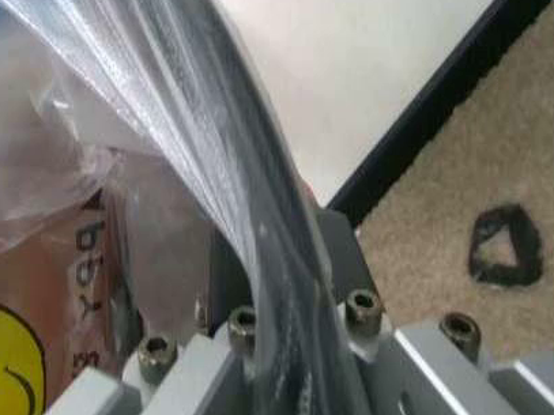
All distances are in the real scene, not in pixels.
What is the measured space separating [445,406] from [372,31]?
411mm

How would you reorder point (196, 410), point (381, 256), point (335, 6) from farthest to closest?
point (381, 256), point (335, 6), point (196, 410)

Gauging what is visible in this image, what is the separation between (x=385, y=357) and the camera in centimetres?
8.9

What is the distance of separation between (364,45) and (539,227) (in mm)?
201

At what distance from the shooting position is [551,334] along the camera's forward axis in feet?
1.277

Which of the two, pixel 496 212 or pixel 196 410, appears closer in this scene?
pixel 196 410

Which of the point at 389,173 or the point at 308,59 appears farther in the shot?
the point at 389,173

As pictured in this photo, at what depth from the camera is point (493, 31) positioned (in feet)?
1.602

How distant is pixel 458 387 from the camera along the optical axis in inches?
2.93

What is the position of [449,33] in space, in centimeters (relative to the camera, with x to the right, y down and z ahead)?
(17.6, -13.5, 48.0)

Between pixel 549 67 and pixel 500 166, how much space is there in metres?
0.088

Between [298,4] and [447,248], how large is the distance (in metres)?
0.236

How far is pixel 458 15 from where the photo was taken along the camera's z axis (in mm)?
474

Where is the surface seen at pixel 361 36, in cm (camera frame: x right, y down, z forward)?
(8.1, -12.6, 44.7)

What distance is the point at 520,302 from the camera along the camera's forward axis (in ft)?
1.355

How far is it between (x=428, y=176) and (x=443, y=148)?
2.8cm

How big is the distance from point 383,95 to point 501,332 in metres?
0.204

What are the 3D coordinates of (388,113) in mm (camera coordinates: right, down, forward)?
(118, -77, 499)

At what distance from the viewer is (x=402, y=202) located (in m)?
0.525

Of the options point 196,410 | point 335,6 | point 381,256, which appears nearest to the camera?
point 196,410

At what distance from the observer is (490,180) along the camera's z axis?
46.9 centimetres

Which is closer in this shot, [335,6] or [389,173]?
[335,6]

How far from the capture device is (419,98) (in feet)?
1.640
